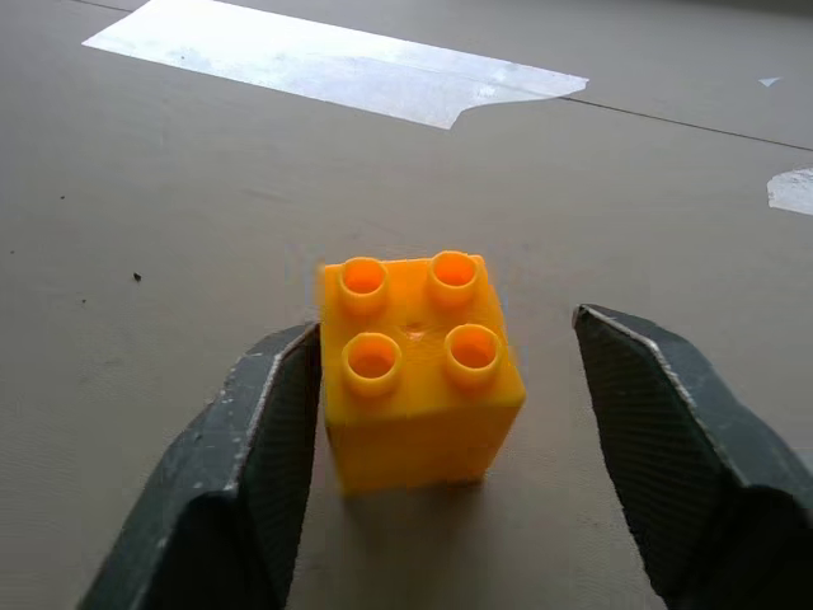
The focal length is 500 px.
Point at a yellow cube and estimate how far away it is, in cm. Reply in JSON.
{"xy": [417, 369], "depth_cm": 8.4}
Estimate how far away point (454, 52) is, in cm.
22.1
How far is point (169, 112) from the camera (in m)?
0.19
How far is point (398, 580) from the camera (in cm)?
9.4
